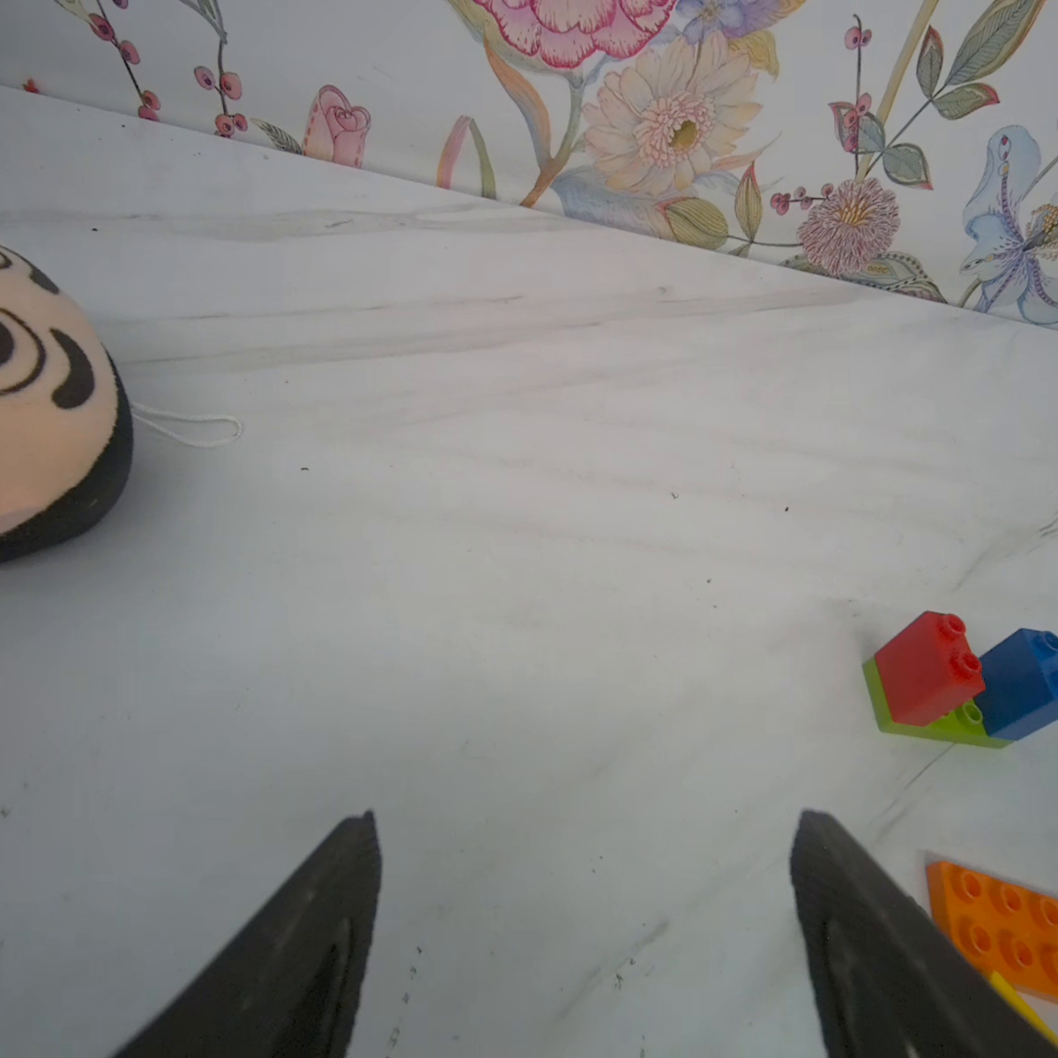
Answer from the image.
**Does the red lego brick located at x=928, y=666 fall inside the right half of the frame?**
yes

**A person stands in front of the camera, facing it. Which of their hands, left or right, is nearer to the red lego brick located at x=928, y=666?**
left

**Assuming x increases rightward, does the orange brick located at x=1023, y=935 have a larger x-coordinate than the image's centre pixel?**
yes

